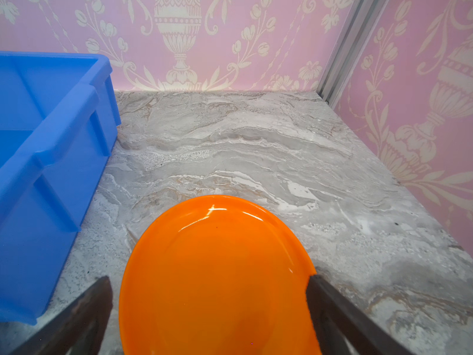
**Question:** Because of the blue plastic bin at [22, 119], which side of the frame is the risky lane, left or right?
[1] right
[2] left
**Answer:** 2

**Question:** If you push the blue plastic bin at [22, 119] toward the centre of the photo, on which side of it are you, right or left?
[1] left
[2] right
**Answer:** 1

